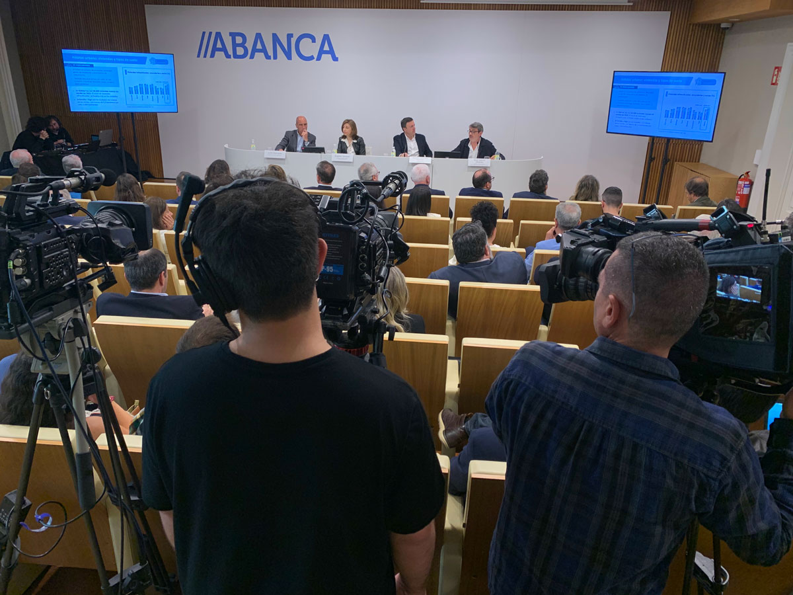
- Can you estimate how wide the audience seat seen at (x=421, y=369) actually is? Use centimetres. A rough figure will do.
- 58 cm wide.
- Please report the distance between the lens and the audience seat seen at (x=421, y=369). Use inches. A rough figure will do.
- 127 in from the camera.
